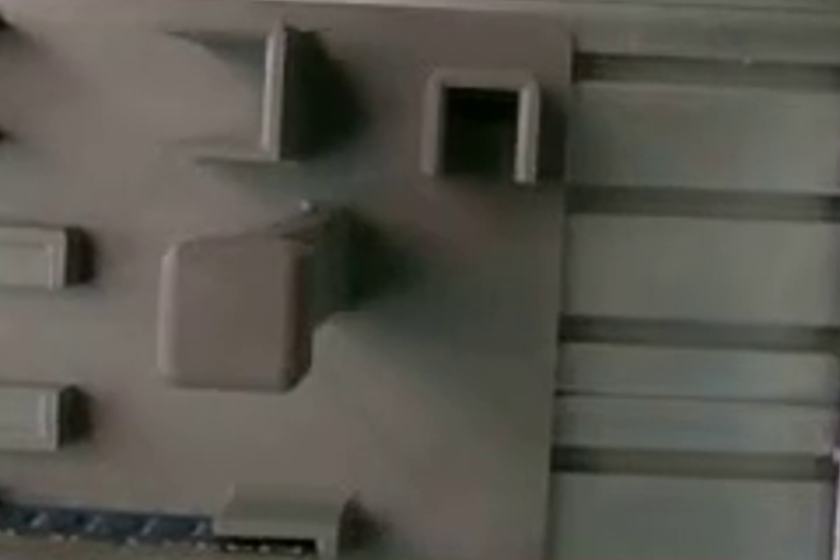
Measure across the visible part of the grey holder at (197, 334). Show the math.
Physical span: about 3.1 cm
Opposite edges: (257, 232), (257, 390)
Span in the image = 390 - 232 = 158 px
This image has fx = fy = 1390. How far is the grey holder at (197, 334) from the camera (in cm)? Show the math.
Depth = focal length * physical span / span in the image = 1390 * 3.1 / 158 = 27.3 cm
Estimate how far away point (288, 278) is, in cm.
27.5
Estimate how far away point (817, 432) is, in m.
0.424
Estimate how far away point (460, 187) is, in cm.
41.4
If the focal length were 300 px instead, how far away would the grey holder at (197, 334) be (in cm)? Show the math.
Depth = focal length * physical span / span in the image = 300 * 3.1 / 158 = 5.9 cm
